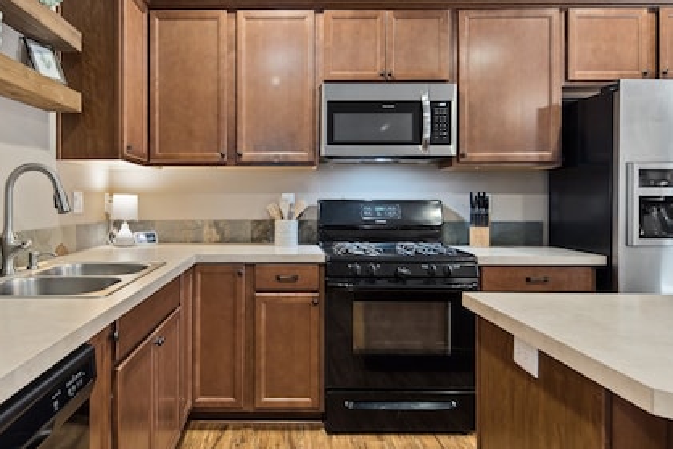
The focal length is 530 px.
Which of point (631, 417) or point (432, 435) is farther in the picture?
point (432, 435)

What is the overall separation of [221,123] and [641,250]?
2268 millimetres

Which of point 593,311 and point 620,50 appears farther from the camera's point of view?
point 620,50

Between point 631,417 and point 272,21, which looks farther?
point 272,21

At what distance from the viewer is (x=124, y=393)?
1.56m

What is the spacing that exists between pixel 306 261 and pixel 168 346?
34.9 inches

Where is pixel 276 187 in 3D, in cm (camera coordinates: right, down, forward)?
(-39, -24, 336)

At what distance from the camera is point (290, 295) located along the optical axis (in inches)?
110

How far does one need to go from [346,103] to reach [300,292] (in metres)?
1.08

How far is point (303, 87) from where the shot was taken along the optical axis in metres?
2.99

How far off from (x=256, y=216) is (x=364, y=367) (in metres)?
1.15

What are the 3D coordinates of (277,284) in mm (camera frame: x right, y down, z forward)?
(-316, 309, 2787)

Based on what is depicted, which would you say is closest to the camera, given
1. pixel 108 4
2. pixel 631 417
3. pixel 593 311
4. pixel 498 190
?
pixel 631 417

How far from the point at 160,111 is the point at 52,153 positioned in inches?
27.0

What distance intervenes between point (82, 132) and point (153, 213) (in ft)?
2.92

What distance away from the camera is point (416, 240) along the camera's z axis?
337cm

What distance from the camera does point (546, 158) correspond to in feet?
10.3

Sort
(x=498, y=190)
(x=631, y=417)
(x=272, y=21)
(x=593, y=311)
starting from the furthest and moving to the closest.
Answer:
(x=498, y=190) > (x=272, y=21) > (x=593, y=311) > (x=631, y=417)

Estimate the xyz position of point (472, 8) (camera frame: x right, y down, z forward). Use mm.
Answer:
(762, -1231, 3072)

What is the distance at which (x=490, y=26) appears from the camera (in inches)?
121

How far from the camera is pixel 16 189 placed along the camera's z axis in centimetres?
205

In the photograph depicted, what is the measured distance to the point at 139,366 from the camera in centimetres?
172

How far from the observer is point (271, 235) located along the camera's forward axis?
336cm
